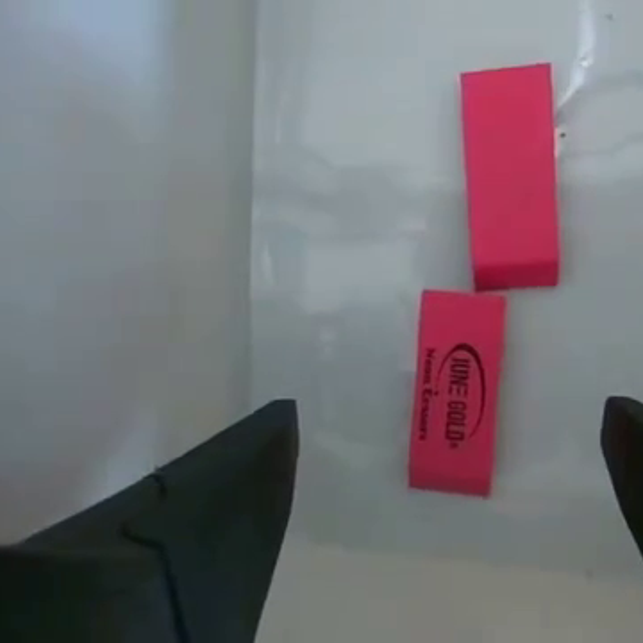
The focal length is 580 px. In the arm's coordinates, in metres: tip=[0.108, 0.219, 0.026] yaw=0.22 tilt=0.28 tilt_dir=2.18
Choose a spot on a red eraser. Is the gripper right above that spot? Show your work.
Red eraser: at (461, 318)
Spot straight below the gripper: (457, 393)
Offset right in the image ≈ 0.001 m
Offset up in the image ≈ 0.018 m
Image right, in the arm's axes = (cos(yaw), sin(yaw)) = (cos(0.22), sin(0.22)) = (0.976, 0.218)
Image up, in the arm's axes = (-sin(yaw), cos(yaw)) = (-0.218, 0.976)
Move = offset right × image right + offset up × image up = 0.001 × (0.976, 0.218) + 0.018 × (-0.218, 0.976) = (-0.003, 0.018) m
New position = tip + move = (0.108, 0.219) + (-0.003, 0.018) = (0.105, 0.237) m
Length of the move = √((-0.003)² + 0.018²) = 0.018 m
Lined up (within 0.02 m)? 0.018 < 0.02, so yes
